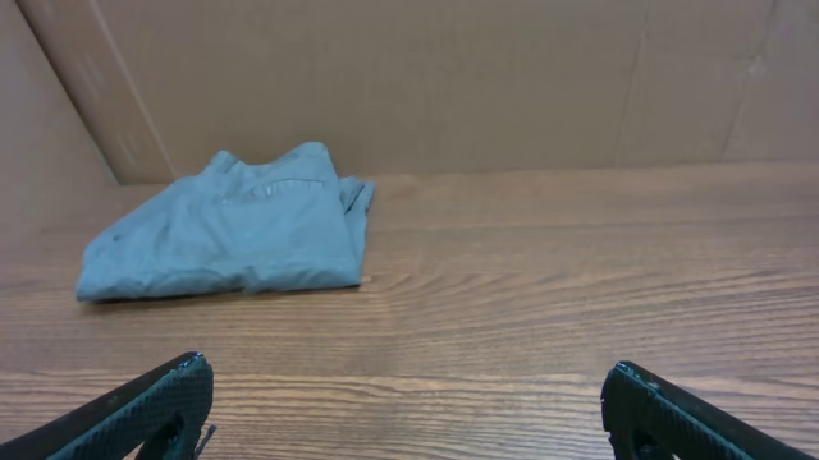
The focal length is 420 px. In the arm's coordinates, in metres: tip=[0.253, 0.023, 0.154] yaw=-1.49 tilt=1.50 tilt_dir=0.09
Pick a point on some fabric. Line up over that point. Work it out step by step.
Fabric: pixel (254, 229)
Where the gripper would land: below the image
Gap right in the image: about -0.174 m
Gap up in the image: about 0.311 m
Image right, in the arm's axes = (cos(yaw), sin(yaw)) = (cos(-1.49), sin(-1.49)) = (0.081, -0.997)
Image up, in the arm's axes = (-sin(yaw), cos(yaw)) = (0.997, 0.081)
Move = gap right * image right + gap up * image up = -0.174 * (0.081, -0.997) + 0.311 * (0.997, 0.081) = (0.296, 0.199) m
Target = tip + move = (0.253, 0.023) + (0.296, 0.199) = (0.549, 0.222) m
Length of the move = sqrt(0.296^2 + 0.199^2) = 0.357 m
Lined up before the move (within 0.02 m)? 0.357 >= 0.02, so no
